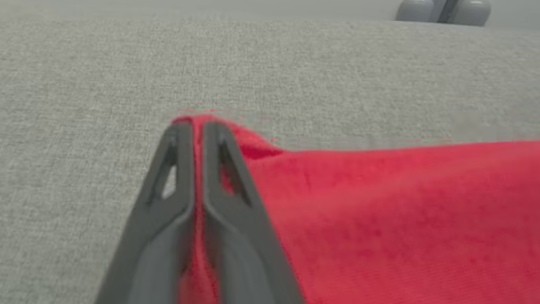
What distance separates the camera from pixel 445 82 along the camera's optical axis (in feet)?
0.811

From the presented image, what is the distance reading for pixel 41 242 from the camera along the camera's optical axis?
0.157 meters

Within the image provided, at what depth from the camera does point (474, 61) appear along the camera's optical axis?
26.5cm

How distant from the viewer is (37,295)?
144 millimetres

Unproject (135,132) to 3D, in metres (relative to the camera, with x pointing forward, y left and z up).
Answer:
(0.198, 0.058, 0.008)

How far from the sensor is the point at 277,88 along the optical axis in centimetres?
23.0

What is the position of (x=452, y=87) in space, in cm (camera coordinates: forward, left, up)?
(24.4, -9.2, 3.3)

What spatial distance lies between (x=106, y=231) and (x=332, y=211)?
0.078m

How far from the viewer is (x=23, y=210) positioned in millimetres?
164

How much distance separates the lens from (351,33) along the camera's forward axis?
285mm

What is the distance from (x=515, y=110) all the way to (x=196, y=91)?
5.99 inches

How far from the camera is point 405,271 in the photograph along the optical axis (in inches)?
5.89

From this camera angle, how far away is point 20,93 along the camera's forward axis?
0.208 metres

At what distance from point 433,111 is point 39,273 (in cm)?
18.2

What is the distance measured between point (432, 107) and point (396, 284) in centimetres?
11.0

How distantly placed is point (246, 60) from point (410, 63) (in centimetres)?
8.9

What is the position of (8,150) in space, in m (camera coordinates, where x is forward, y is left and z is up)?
(0.183, 0.108, 0.000)

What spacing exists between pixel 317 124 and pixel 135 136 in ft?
0.267
